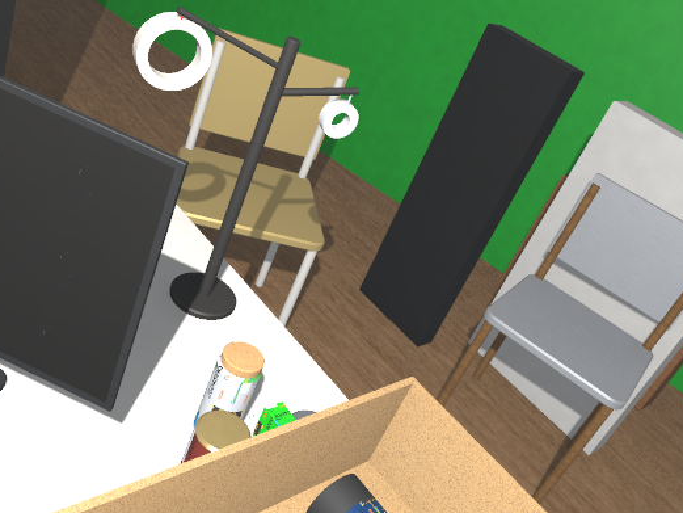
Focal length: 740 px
Input: For this image, is the camera closer to the surface at (290,150) or not, when compared with the jar at (232,379)?
Output: No
Input: What's the depth to the surface at (266,441)? Give it in mm. No need to be exact.
Output: Approximately 875 mm
Input: Guess how far the surface at (448,470) is from the lens. Give it in mm. No need to be exact.
Output: Approximately 1043 mm
Input: What distance separates the surface at (195,222) from the camera? Give it in mm. No need to be exact.
Output: Approximately 2003 mm
Input: quick check: the surface at (380,500) or the surface at (32,368) closer to cam?
Output: The surface at (32,368)
Input: If I drew a straight line from the surface at (290,150) to the jar at (232,379), how long would it be? Give it in mm. No need to be exact.
Output: Approximately 1467 mm
Input: Estimate the distance between the camera and the surface at (136,57). Give it in mm. No need to be exact.
Output: Approximately 993 mm
Input: dist the surface at (448,470) to the surface at (136,57)? Give it in mm. No need to be exact.
Output: Approximately 711 mm
